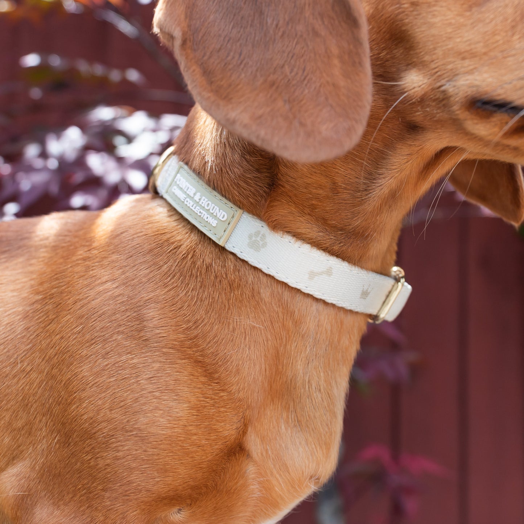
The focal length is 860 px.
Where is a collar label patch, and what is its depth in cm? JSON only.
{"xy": [200, 203], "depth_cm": 34.7}
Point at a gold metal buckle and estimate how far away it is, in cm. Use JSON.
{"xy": [391, 295], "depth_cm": 36.6}
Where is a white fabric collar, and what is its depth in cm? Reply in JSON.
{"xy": [279, 248], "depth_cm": 34.3}
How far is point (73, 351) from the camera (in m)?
0.335
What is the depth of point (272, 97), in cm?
30.0
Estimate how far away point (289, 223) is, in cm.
34.5
